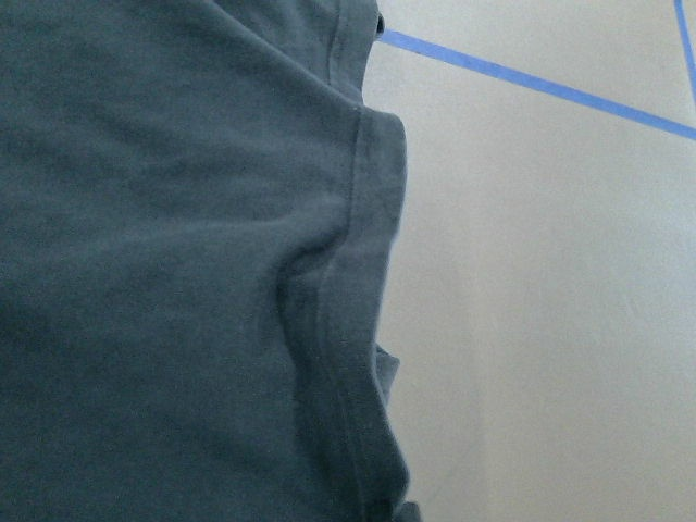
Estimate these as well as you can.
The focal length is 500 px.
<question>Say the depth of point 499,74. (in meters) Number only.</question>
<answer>0.302</answer>
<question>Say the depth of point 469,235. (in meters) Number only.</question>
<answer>0.260</answer>
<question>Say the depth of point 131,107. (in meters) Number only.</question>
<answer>0.187</answer>
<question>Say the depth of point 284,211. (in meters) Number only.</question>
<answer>0.187</answer>
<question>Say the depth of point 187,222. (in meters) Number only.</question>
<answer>0.175</answer>
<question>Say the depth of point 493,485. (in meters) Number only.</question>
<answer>0.227</answer>
